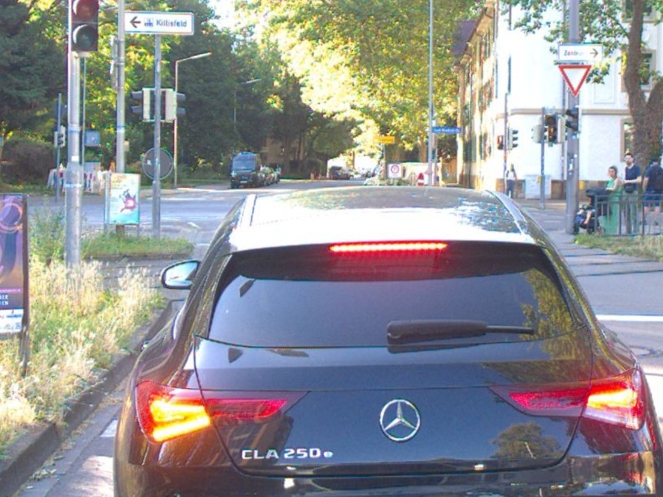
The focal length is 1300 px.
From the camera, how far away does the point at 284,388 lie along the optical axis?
3.65 meters

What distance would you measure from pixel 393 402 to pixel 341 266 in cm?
58

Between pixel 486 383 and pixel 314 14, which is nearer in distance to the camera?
pixel 486 383

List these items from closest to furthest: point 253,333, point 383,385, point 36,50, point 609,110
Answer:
point 383,385 < point 253,333 < point 609,110 < point 36,50

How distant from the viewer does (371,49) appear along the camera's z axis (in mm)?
65253

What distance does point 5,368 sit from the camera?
27.6 ft

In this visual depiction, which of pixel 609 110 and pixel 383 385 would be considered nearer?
pixel 383 385

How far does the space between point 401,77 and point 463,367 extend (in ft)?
209

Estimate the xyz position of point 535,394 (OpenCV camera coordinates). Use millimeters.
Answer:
(567, 385, 3627)

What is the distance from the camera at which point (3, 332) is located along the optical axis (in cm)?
841

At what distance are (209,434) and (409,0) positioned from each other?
6055cm

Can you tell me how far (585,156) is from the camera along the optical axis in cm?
5818

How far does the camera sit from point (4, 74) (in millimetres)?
61845

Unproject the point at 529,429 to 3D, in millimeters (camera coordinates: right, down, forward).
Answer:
(568, 494, 3754)

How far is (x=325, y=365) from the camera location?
3.67 meters

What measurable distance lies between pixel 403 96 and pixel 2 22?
19625 millimetres

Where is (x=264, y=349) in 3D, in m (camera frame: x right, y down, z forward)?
(-0.20, 0.28, 3.85)

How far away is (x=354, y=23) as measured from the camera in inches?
2437

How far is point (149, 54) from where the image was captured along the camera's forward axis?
69.4m

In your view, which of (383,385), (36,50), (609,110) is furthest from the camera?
(36,50)

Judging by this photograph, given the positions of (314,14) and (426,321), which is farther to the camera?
(314,14)

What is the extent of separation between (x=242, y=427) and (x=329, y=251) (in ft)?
2.18

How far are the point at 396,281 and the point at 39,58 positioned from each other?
59.8 meters
